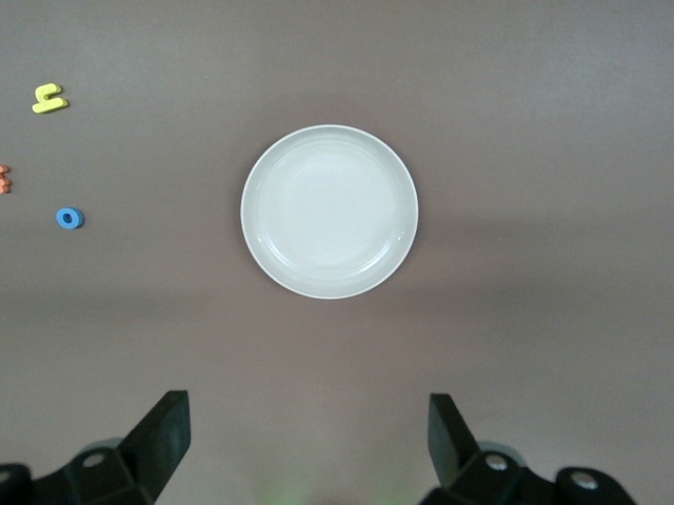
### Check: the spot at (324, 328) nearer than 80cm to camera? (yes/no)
yes

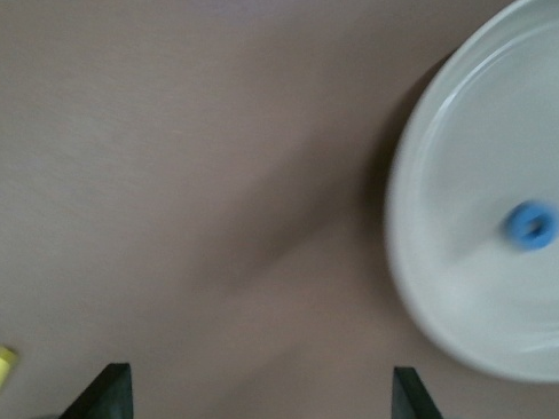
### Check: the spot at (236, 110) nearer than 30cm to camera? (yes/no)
yes

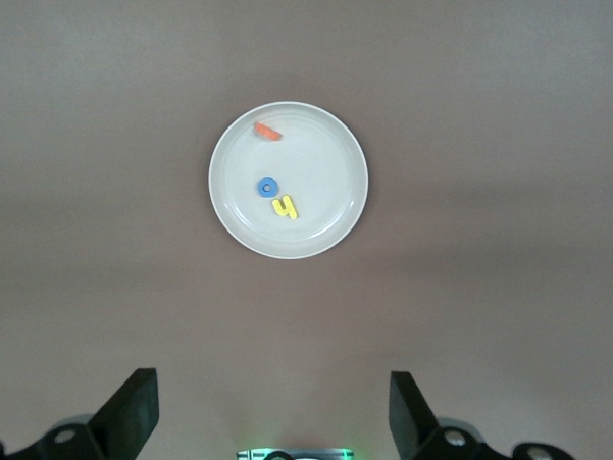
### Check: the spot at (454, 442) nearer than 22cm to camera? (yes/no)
yes

